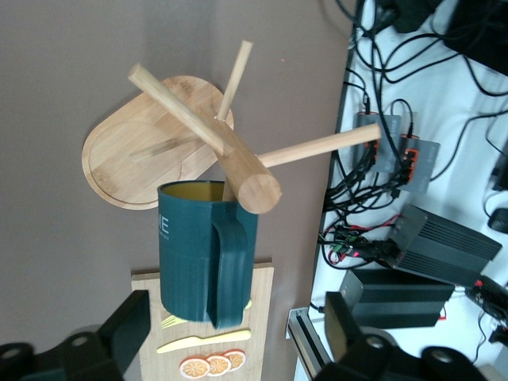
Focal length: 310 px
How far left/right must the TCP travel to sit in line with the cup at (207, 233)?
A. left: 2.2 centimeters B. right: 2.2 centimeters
A
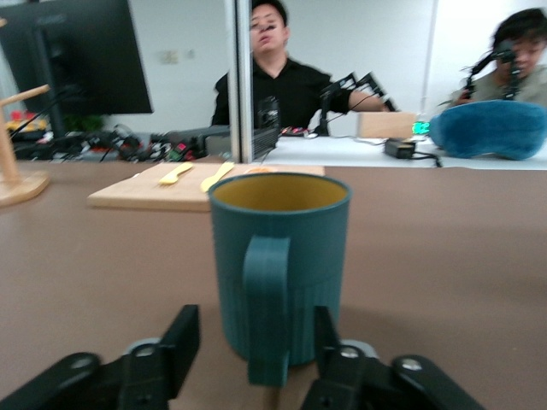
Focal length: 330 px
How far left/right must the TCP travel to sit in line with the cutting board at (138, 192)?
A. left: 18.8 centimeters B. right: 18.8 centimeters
A
